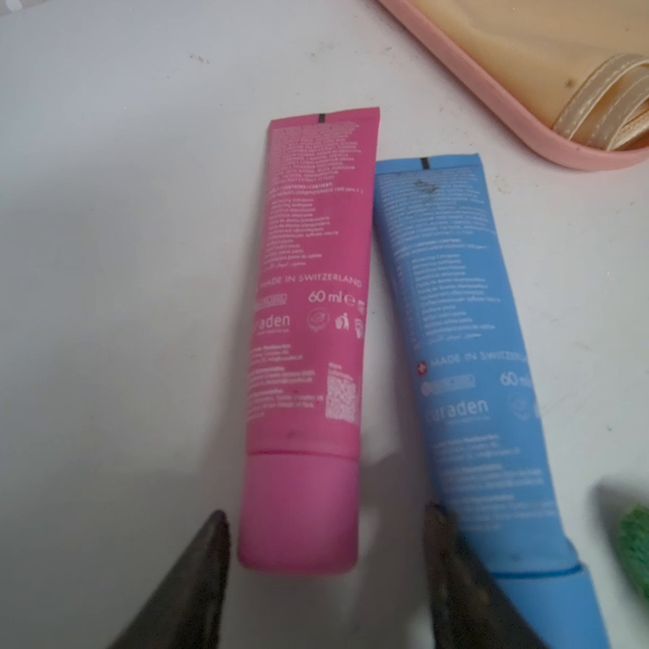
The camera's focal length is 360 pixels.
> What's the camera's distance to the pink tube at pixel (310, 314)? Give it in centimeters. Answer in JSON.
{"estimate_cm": 10.2}
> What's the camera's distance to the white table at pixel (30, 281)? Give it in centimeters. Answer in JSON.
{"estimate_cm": 12.9}
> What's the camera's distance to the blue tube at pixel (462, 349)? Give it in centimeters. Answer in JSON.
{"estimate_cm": 9.9}
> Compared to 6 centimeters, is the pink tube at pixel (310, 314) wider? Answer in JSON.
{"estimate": false}
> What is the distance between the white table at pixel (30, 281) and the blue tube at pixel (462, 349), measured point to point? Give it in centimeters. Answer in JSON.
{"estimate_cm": 14.6}
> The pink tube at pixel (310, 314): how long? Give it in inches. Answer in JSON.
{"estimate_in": 5.8}
